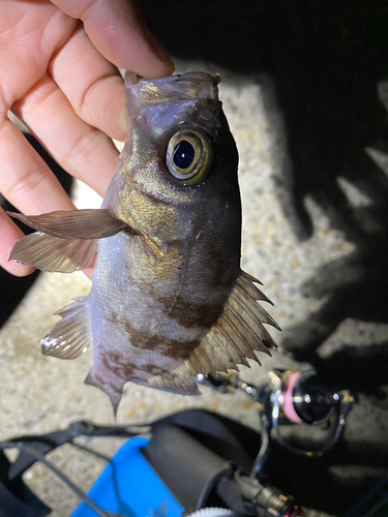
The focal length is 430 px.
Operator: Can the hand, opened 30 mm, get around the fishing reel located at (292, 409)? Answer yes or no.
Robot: no
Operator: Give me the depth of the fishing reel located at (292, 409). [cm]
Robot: 28.2 cm
